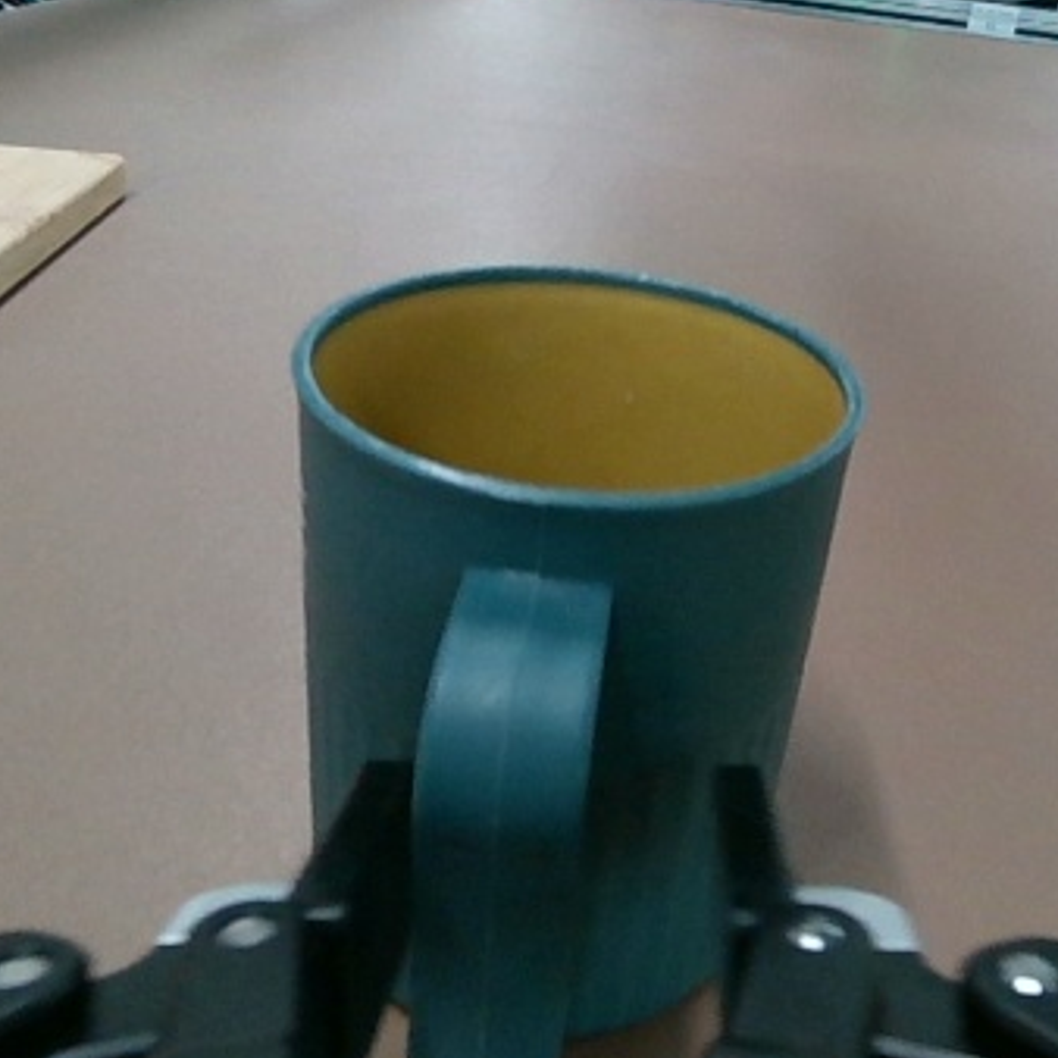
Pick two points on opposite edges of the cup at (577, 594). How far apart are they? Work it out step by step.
Real span ~ 11.7 cm
Endpoints: (577, 270), (577, 1034)
Span in pixels = 1034 - 270 = 764 px
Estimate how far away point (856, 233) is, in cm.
61.0
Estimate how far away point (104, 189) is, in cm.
49.9
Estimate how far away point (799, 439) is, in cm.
18.9
